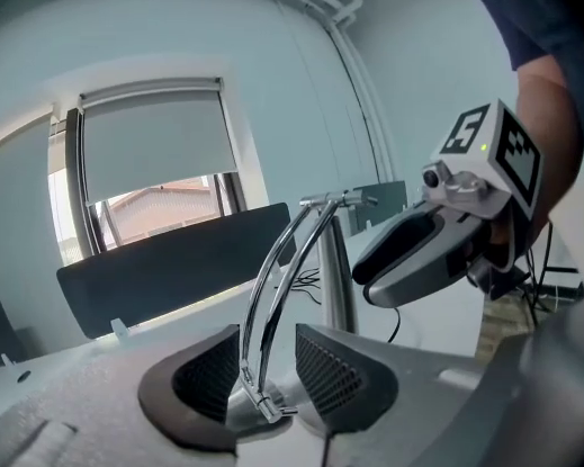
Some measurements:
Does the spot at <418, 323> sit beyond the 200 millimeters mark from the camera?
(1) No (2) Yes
(2)
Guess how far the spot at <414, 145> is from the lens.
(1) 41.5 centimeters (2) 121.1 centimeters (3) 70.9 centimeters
(2)
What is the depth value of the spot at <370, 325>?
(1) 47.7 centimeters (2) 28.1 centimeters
(2)
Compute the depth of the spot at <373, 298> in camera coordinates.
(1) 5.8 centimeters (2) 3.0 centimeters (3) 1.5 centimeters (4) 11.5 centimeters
(4)
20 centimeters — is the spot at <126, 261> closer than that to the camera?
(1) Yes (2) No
(2)
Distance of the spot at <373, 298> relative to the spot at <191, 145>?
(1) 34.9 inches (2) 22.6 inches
(1)
